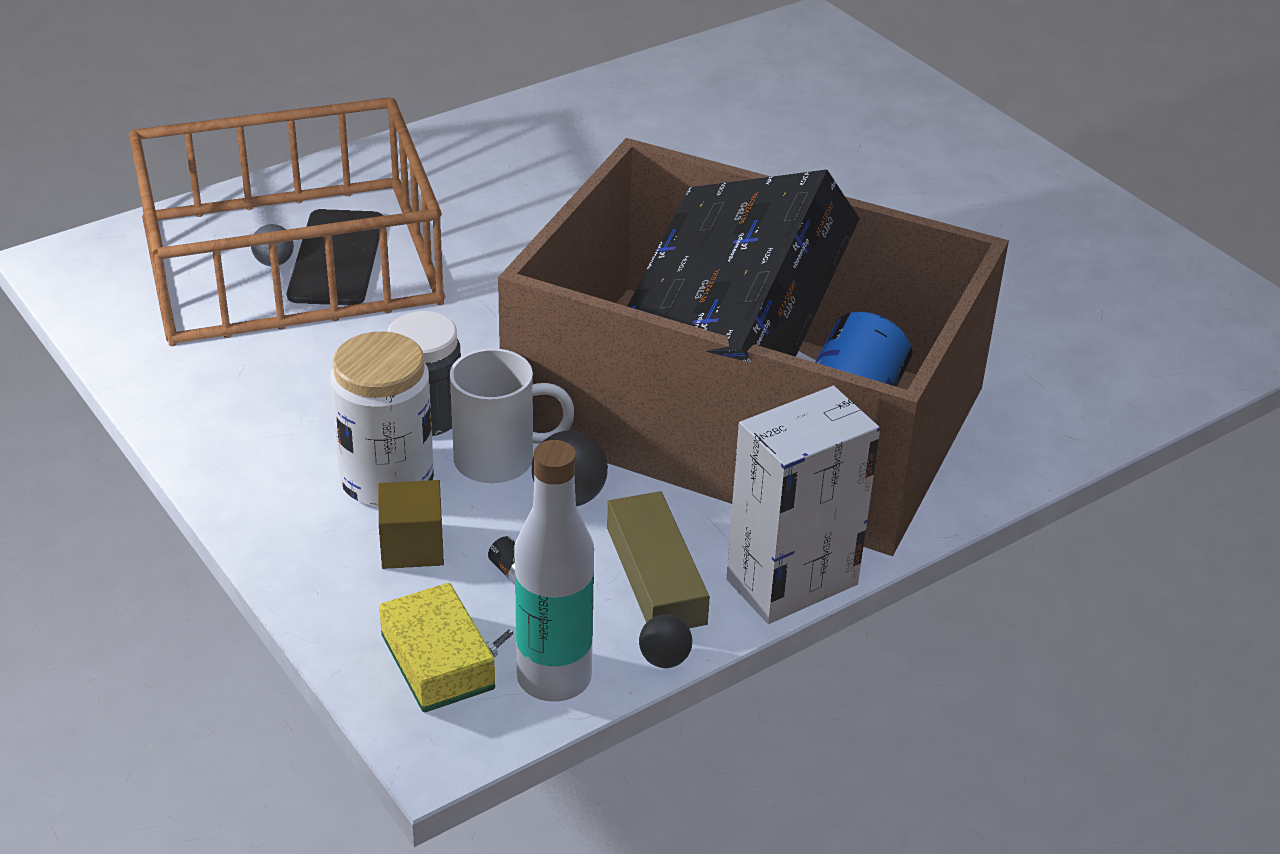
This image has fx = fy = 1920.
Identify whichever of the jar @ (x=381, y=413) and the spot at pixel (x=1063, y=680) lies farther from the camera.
spot at pixel (x=1063, y=680)
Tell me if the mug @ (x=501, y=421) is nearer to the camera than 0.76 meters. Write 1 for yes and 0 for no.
0
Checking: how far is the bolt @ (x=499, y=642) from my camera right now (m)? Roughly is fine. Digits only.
1.5
